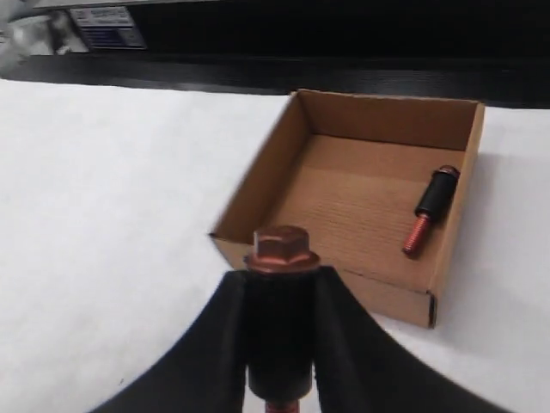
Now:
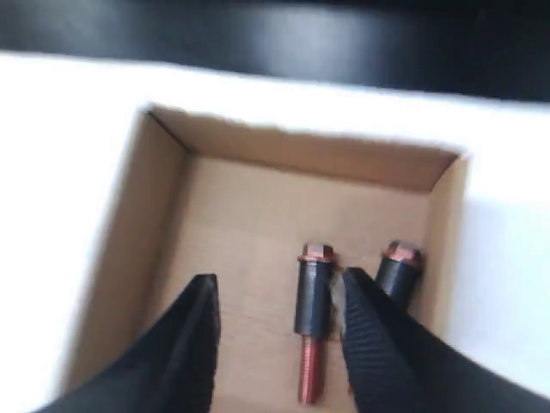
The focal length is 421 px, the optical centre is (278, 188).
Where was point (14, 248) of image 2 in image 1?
[150, 172]
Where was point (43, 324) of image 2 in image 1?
[166, 218]
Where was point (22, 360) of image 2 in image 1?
[147, 241]
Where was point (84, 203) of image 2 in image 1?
[206, 143]
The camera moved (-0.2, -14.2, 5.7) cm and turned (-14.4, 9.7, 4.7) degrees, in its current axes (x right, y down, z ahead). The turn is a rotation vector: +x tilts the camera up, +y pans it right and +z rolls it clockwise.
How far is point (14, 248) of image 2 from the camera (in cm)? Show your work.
In image 1: (150, 172)
Lens distortion: small
Without the rotation = (150, 172) rotated by (14.4, -9.7, -4.7) degrees = (54, 73)
Parallax in y = 73 - 248 = -175 px
Pixels from centre = 73 - 188 = -115 px
Depth = (focal length * move down - pixels from centre * move ahead) / parallax = (421 * (-14.2) - (-115) * 5.7) / (-175) = (-5978.2 - (-655.5)) / (-175) = -5322.7 / (-175) = 30.4 cm
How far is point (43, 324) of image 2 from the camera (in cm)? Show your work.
In image 1: (166, 218)
Lens distortion: small
Without the rotation = (166, 218) rotated by (14.4, -9.7, -4.7) degrees = (82, 123)
Parallax in y = 123 - 324 = -201 px
Pixels from centre = 123 - 188 = -65 px
Depth = (focal length * move down - pixels from centre * move ahead) / parallax = (421 * (-14.2) - (-65) * 5.7) / (-201) = (-5978.2 - (-370.5)) / (-201) = -5607.7 / (-201) = 27.9 cm
